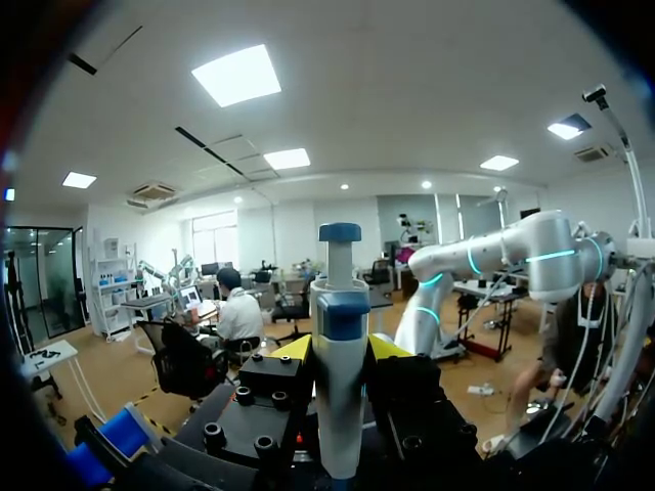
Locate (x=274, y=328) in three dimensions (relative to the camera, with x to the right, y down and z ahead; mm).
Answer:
(-1038, 1203, 3342)

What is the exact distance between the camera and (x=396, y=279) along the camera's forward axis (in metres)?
4.975

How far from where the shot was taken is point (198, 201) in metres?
3.766

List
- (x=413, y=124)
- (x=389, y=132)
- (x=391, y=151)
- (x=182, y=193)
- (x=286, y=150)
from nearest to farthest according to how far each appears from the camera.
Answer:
(x=413, y=124), (x=389, y=132), (x=286, y=150), (x=391, y=151), (x=182, y=193)

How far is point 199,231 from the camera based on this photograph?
5.059 metres

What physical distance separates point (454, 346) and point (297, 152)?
10.217 feet

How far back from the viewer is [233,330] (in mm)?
1633

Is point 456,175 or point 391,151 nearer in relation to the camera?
point 391,151

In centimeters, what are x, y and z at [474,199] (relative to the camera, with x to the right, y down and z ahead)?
(392.3, -161.2, 522.3)

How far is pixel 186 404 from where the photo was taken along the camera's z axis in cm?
124.9

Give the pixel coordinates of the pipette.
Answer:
(338, 347)

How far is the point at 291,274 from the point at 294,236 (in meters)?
1.088

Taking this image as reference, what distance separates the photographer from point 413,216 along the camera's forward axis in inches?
209.29

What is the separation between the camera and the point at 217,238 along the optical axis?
506.7 centimetres

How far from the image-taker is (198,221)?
5068 mm

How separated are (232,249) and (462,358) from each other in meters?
5.282

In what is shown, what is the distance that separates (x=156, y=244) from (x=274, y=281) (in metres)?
3.375

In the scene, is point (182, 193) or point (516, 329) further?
point (182, 193)
